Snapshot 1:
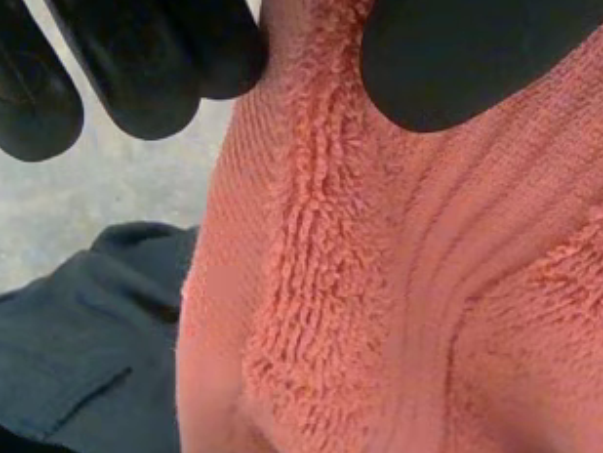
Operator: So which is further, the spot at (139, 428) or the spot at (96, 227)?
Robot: the spot at (96, 227)
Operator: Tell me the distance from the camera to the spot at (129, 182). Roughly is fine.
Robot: approximately 25 in
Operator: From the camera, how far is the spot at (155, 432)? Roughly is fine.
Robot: approximately 11 in
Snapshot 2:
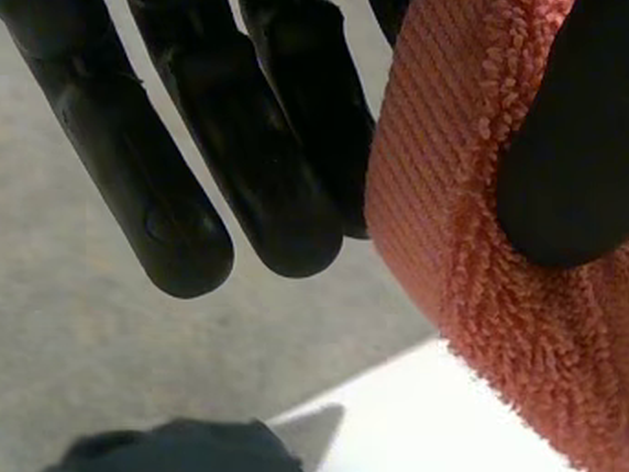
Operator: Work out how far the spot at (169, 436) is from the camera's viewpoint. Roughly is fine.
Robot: approximately 17 in
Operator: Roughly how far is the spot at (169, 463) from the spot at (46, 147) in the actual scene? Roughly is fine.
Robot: approximately 12 in
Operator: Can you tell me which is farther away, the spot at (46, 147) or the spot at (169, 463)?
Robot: the spot at (46, 147)
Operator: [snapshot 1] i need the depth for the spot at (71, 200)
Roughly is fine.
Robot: approximately 24 in
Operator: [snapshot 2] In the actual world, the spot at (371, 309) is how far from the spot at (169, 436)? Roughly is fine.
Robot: approximately 11 in
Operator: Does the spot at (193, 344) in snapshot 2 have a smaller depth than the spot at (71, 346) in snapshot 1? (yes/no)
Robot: no
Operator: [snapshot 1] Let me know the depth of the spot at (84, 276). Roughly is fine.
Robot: approximately 15 in
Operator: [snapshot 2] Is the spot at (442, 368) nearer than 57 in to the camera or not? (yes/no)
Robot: yes
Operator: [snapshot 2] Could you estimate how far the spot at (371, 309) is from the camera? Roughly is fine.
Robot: approximately 27 in
